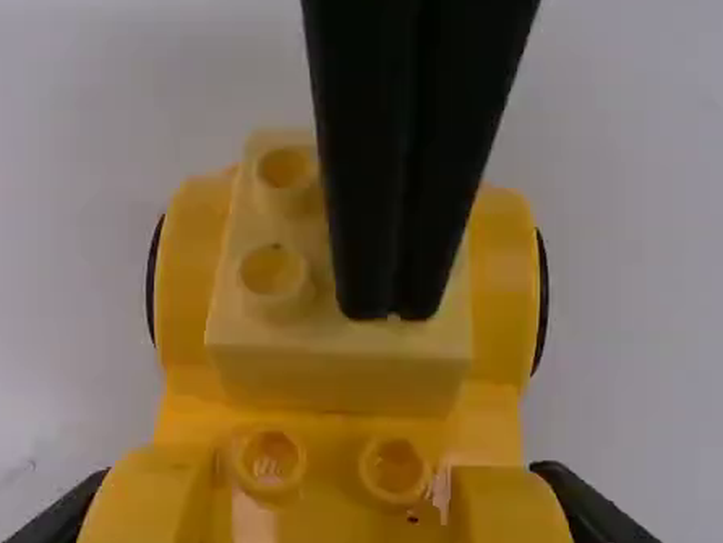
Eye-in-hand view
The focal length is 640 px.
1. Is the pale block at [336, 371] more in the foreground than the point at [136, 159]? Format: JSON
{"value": true}
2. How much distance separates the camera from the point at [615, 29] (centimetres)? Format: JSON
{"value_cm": 17.5}
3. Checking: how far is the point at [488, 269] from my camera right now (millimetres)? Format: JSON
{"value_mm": 91}
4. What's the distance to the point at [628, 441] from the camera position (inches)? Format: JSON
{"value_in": 4.4}
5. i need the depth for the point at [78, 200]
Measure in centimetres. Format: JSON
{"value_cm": 13.6}
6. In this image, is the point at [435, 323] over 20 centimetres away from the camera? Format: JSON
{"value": false}
